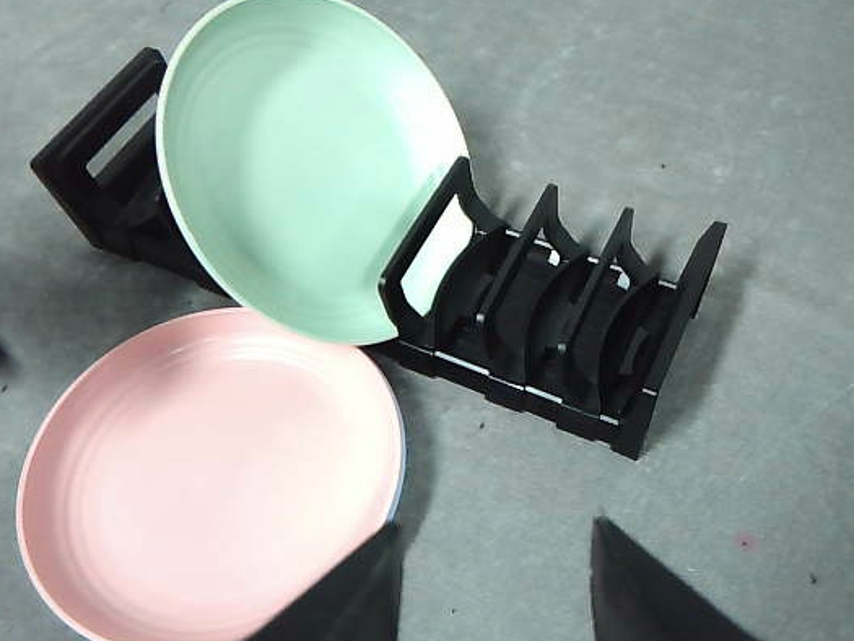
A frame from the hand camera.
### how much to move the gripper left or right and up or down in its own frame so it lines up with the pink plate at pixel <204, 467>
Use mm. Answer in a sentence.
Aligning the claw with the pink plate at pixel <204, 467> in gripper coordinates takes 166 mm left and 133 mm down.

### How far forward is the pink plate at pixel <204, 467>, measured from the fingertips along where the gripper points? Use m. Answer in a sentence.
Projected onto the approach axis, the distance from the fingertips to the pink plate at pixel <204, 467> comes to 0.269 m.

